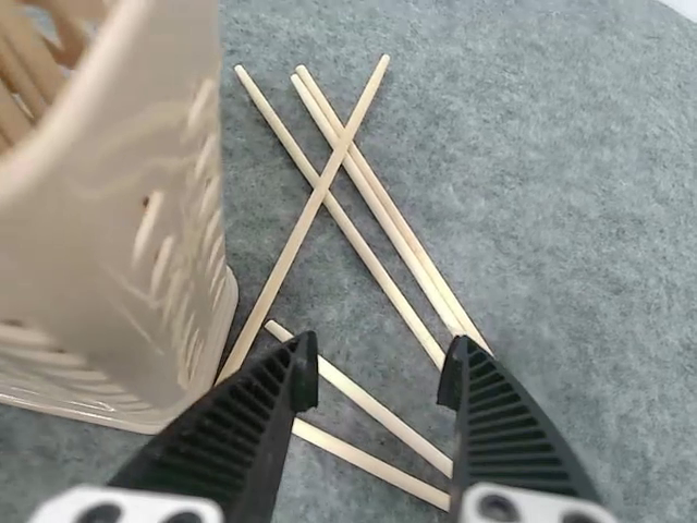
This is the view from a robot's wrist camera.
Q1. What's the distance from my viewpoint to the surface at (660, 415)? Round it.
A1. 9 in

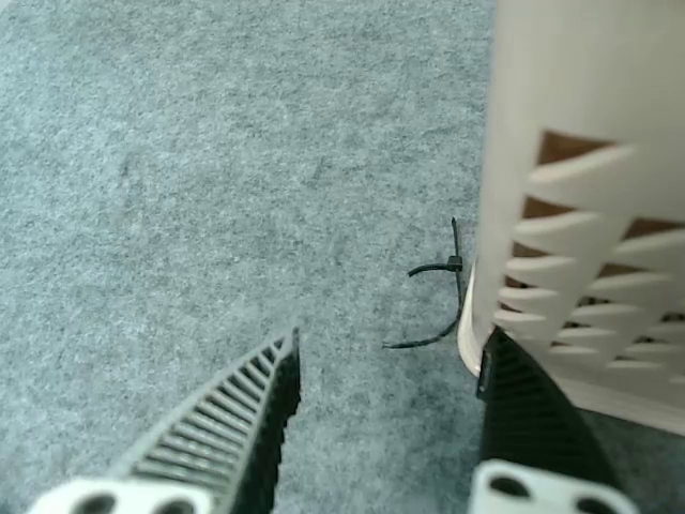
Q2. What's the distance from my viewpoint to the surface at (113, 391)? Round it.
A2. 8 in

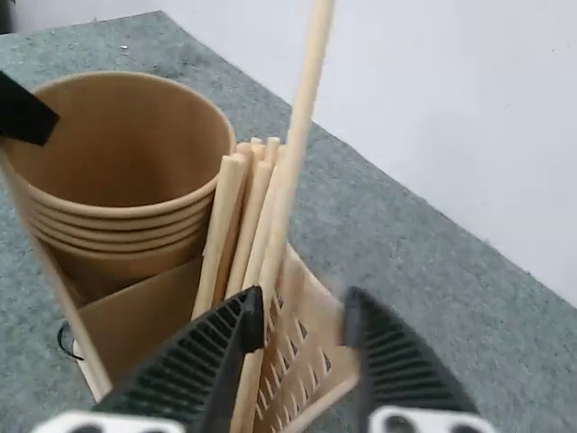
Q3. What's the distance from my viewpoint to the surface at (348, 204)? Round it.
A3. 16 in

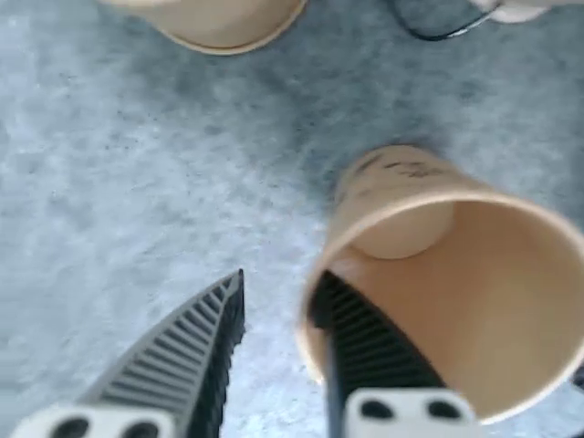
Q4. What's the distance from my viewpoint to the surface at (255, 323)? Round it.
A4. 9 in

